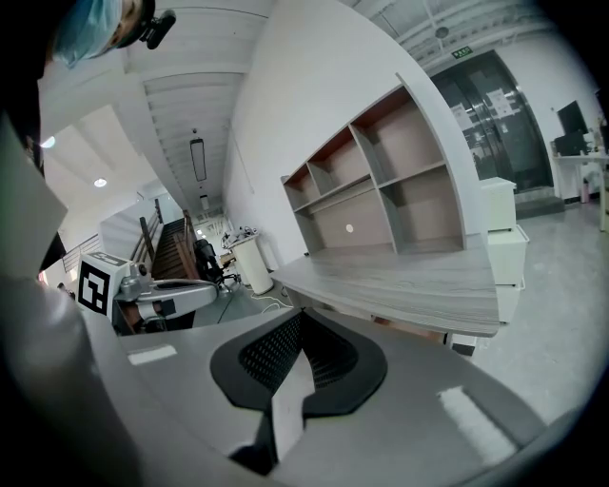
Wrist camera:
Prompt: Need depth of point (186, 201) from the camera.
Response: Point (186, 201) sits about 128.4 inches away.

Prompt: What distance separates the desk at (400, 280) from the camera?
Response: 13.8 inches from the camera.

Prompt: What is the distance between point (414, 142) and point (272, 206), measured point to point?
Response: About 53.0 inches apart.

